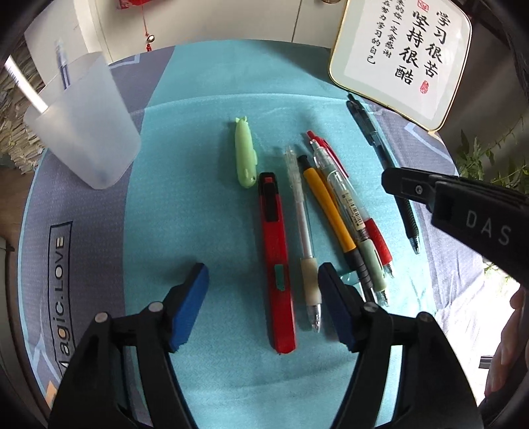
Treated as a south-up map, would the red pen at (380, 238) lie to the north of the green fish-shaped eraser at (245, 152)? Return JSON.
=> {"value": "yes"}
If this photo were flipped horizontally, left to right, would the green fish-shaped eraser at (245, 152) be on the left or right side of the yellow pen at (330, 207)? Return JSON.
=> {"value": "right"}
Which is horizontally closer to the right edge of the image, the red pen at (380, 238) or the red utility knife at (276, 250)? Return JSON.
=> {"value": "the red pen"}
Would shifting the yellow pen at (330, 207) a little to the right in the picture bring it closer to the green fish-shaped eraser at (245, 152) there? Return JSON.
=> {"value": "no"}
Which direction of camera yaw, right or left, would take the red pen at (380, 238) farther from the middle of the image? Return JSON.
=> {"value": "left"}
